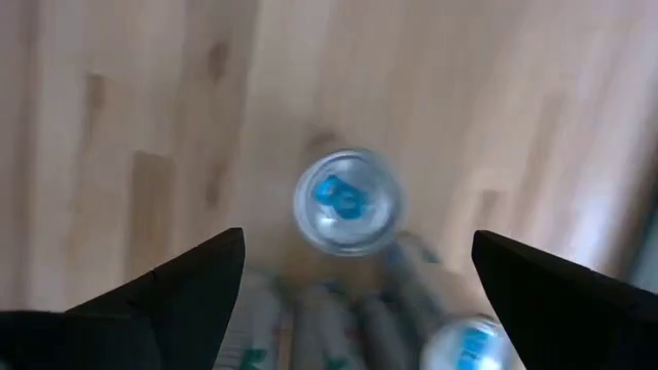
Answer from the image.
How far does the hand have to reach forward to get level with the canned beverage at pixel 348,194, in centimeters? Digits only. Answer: 5.6
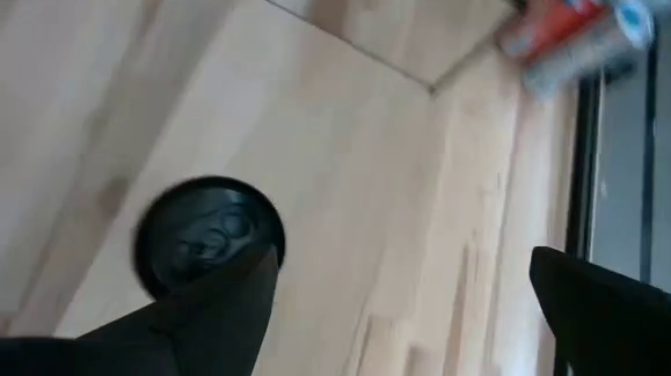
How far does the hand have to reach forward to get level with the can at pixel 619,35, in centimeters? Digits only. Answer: 30.0
